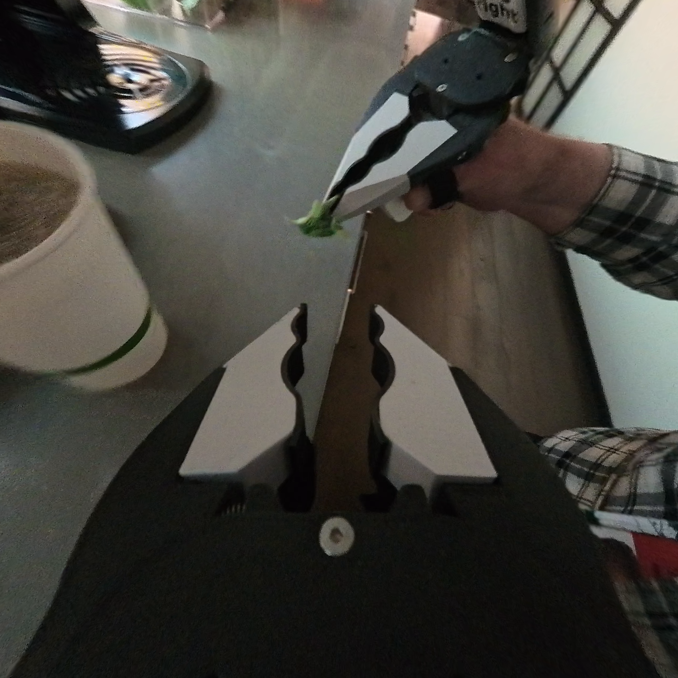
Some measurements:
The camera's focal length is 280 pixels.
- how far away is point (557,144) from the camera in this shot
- around 224 mm
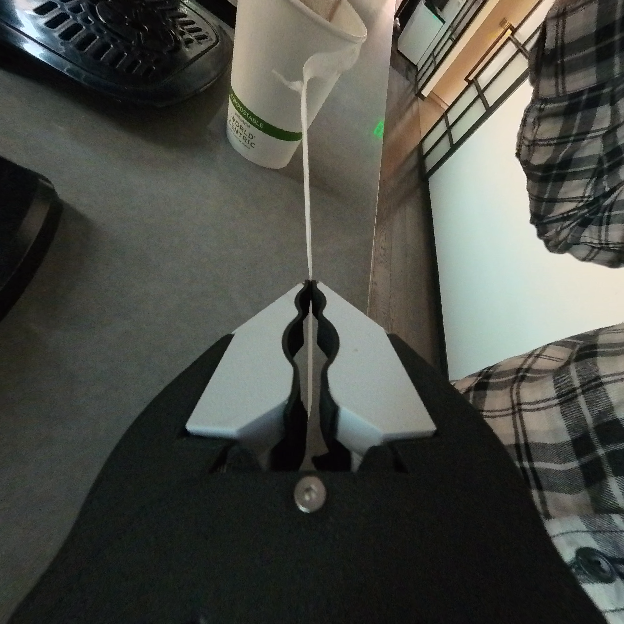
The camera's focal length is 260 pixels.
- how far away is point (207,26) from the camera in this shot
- around 261 mm
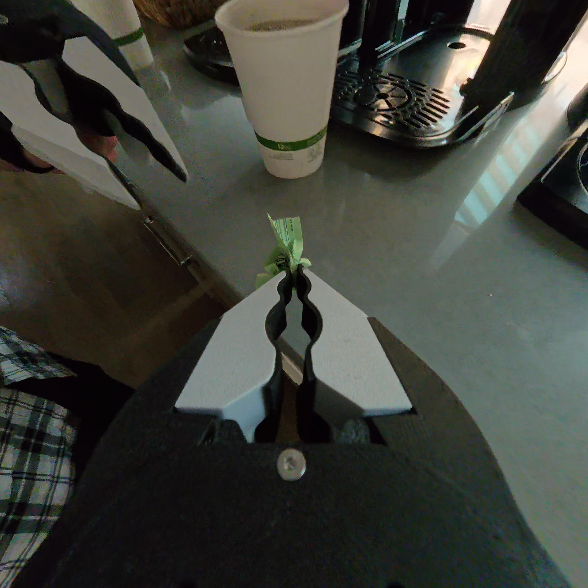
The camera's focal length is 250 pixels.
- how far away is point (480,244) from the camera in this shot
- around 197 mm
